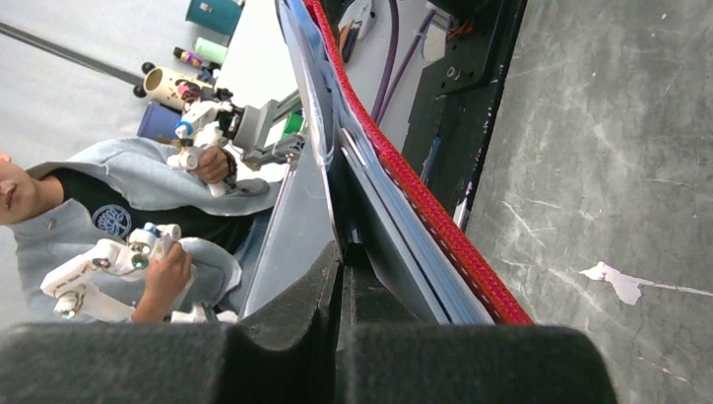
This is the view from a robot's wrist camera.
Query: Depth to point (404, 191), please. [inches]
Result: Approx. 4.5 inches.
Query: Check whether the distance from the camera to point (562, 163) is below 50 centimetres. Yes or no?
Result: Yes.
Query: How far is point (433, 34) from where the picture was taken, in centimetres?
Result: Approx. 46.8 centimetres.
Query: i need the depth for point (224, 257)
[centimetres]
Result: Approx. 113.2 centimetres.
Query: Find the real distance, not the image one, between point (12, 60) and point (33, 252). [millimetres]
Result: Approx. 1820 millimetres.
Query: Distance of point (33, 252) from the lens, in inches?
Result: Approx. 39.4 inches.
